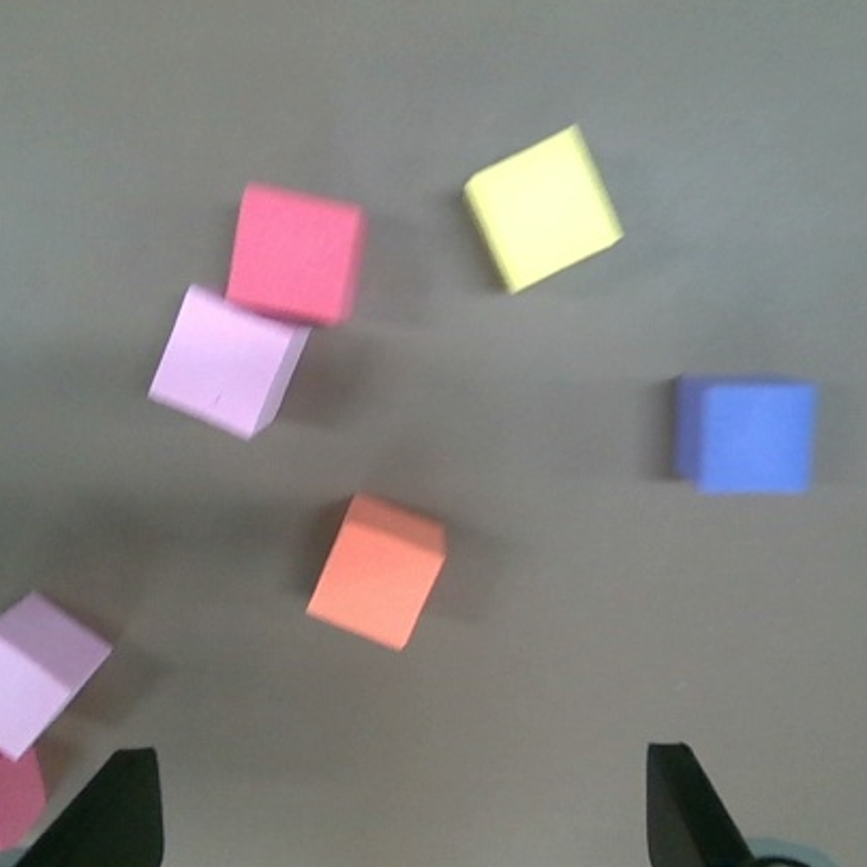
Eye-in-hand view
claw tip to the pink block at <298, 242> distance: 32.3 centimeters
